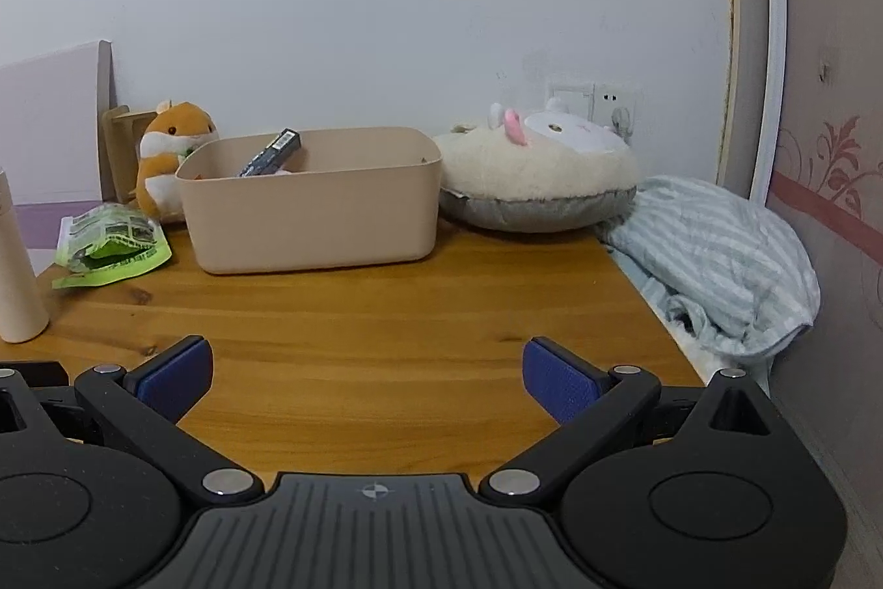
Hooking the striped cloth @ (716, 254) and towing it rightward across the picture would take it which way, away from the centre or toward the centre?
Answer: away from the centre
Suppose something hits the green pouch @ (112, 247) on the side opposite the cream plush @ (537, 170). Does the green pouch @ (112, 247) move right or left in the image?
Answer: right
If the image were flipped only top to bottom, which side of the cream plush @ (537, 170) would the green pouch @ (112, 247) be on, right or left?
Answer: left
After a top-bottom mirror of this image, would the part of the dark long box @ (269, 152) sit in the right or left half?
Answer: left
